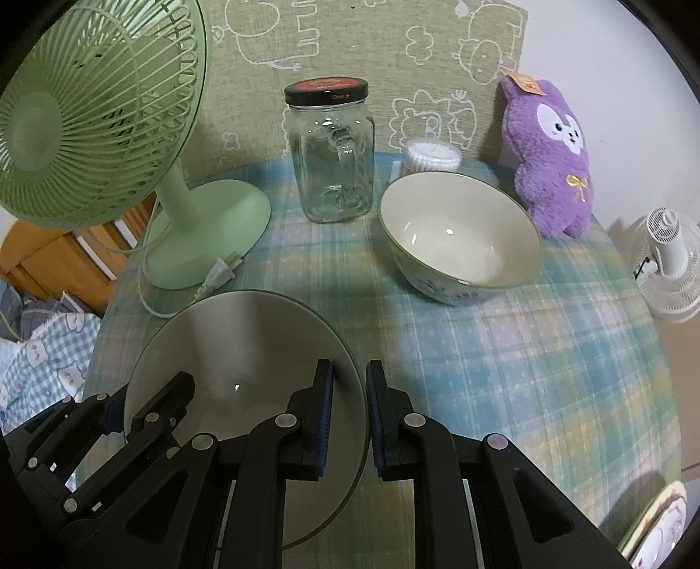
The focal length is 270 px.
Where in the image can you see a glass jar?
[333,158]

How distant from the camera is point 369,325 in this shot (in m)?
0.205

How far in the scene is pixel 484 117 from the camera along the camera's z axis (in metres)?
0.276

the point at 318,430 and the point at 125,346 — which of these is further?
the point at 125,346

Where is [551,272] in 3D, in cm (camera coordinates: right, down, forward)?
(21.7, -3.0, 22.9)

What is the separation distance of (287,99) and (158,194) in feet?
0.513

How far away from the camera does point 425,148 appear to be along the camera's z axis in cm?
22.4

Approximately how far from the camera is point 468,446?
0.068 m

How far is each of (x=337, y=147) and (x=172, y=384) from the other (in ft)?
0.652

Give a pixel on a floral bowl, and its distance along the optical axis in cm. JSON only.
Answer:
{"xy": [460, 237], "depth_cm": 21.4}

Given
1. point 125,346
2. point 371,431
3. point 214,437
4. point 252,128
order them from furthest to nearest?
point 252,128 > point 125,346 > point 371,431 > point 214,437

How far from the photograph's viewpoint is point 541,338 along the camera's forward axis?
19.0 cm

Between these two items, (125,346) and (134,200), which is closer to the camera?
(134,200)

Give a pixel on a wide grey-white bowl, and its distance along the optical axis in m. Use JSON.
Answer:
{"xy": [245, 350], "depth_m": 0.145}

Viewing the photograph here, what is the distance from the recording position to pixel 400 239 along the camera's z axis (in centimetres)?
19.2

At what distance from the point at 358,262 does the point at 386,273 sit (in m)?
0.027

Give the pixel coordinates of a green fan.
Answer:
[88,114]

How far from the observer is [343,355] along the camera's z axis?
0.109 metres

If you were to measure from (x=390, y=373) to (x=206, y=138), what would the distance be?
371 mm

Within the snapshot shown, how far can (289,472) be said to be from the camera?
2.47 inches

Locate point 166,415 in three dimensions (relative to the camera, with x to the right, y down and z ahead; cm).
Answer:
(-8.7, 5.5, 9.9)
